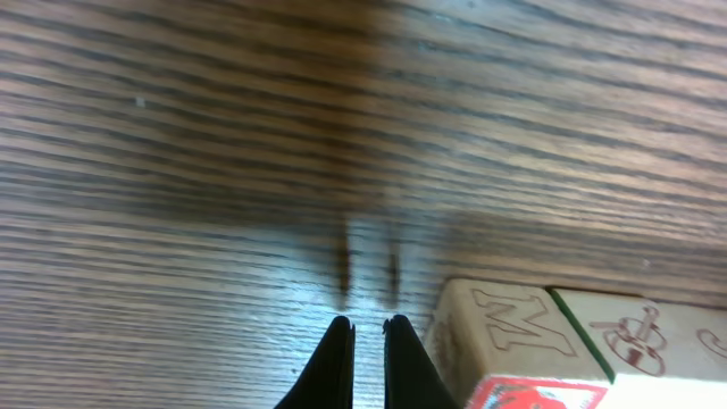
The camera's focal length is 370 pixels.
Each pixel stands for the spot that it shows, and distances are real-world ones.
**Can you estimate how far the point at <532, 90> is from the point at <276, 367>? Use a full sentence.**
The point at <532, 90> lies at a distance from the point at <276, 367> of about 10.4 centimeters.

**Which is closer to the camera if you compare the point at <588, 365> and the point at <130, 347>? Use a full sentence.**
From the camera's viewpoint, the closer of the point at <588, 365> and the point at <130, 347> is the point at <588, 365>.

**how far away is the point at <541, 253> from the camera in this shot
Tell me briefly.**
The point at <541, 253> is at a depth of 9.8 centimeters.

**Estimate the distance from the camera to the point at <543, 89>. Use a full sentence.**
The point at <543, 89> appears at a camera distance of 7.7 centimeters.

**Which is farther out, the point at <203, 116> or the point at <276, 367>? Use a full sentence.**
In terms of distance to the camera, between the point at <203, 116> and the point at <276, 367> the larger belongs to the point at <276, 367>.

**What's the 3D distance the point at <203, 116> to the point at <543, 89>? Use a full sentence.**
The segment joining the point at <203, 116> and the point at <543, 89> has a length of 7.1 centimeters.

**Give the depth of the point at <532, 90> relative to the camera. Tell me briefly.**
The point at <532, 90> is at a depth of 7.7 centimeters.

